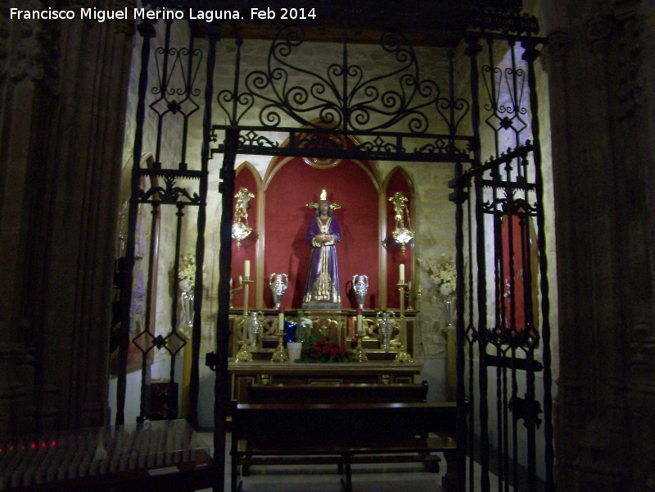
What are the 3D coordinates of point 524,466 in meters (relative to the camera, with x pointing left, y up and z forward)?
(-2.27, -2.55, 5.70)

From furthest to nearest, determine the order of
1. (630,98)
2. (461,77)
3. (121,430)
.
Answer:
(461,77) → (630,98) → (121,430)

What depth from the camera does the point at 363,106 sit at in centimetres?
349

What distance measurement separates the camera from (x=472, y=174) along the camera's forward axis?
3.22 metres

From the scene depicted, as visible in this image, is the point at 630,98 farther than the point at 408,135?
No

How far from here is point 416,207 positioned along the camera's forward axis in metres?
8.70

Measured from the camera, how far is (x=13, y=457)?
6.08ft

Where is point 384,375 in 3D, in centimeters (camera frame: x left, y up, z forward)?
(-82, -185, 709)

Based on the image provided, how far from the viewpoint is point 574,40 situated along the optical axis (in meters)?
3.11

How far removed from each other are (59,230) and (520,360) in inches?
103

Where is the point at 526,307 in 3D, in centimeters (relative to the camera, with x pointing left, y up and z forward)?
(-107, -33, 264)

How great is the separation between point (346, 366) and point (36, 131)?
208 inches

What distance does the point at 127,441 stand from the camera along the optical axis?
2.12 m

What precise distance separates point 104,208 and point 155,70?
4134mm

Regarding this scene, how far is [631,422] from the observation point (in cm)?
262

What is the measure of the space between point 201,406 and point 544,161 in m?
6.07

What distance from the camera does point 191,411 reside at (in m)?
2.91

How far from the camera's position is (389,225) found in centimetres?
879

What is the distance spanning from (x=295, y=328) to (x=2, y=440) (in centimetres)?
569

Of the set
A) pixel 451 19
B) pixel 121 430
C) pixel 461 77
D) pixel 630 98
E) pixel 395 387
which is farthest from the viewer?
pixel 461 77

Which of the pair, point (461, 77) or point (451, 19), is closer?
point (451, 19)

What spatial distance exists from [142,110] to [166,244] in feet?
14.5

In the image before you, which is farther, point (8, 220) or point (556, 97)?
point (556, 97)
